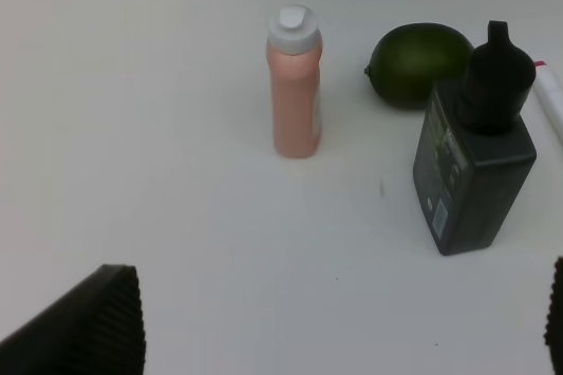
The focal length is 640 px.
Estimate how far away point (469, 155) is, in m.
0.311
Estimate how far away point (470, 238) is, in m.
0.375
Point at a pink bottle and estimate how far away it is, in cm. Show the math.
Location: (295, 39)
Endpoints: (271, 81), (319, 81)
Span in pixels = 319 - 271 = 48 px
Actual span: about 2.8 cm
Depth = focal length * actual span / span in pixels = 640 * 2.8 / 48 = 37.3 cm
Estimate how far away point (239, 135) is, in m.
0.449
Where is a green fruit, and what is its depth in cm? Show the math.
Location: (421, 53)
Endpoints: (378, 94), (453, 29)
Span in pixels = sqrt((453 - 378)^2 + (94 - 29)^2) = 99 px
Actual span: about 6.8 cm
Depth = focal length * actual span / span in pixels = 640 * 6.8 / 99 = 44.0 cm
